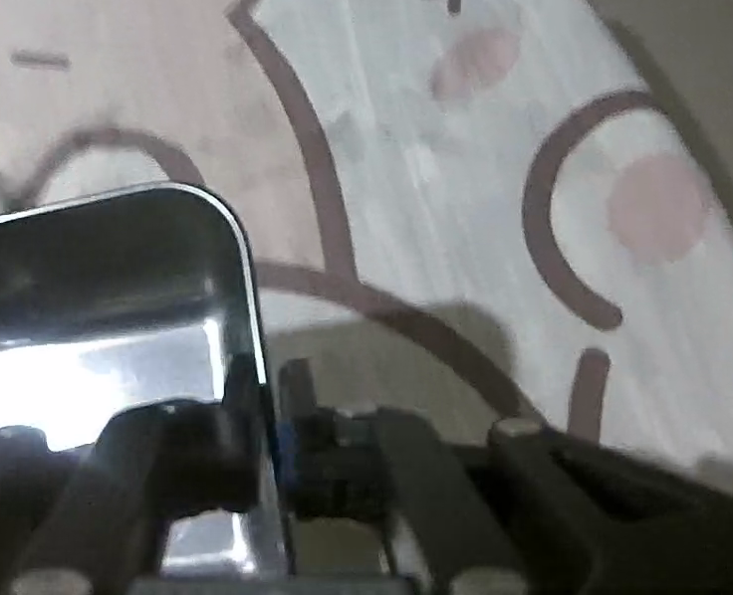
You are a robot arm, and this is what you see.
Relative to the camera, the spot at <207, 104> sits at a depth of 30.6 cm.
The spot at <185, 15> is farther from the camera than the spot at <691, 259> by 6.9 cm.
The distance separating the spot at <344, 102> and the spot at <207, 104> is roughly 5.9 cm.
